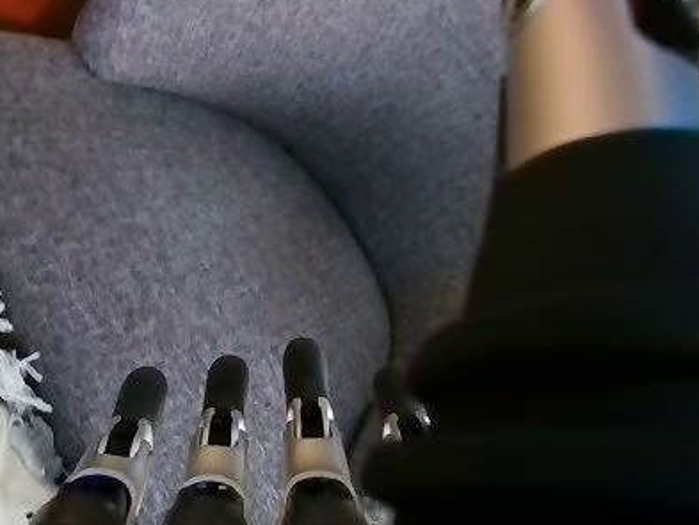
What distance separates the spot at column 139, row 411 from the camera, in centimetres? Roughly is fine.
12 centimetres
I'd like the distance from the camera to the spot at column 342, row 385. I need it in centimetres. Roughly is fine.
62 centimetres
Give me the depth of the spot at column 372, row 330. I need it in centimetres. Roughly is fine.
76 centimetres
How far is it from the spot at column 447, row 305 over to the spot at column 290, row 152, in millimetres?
343 millimetres
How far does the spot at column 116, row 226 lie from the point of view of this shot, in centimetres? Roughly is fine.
47 centimetres
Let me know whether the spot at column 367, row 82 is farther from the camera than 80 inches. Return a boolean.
False
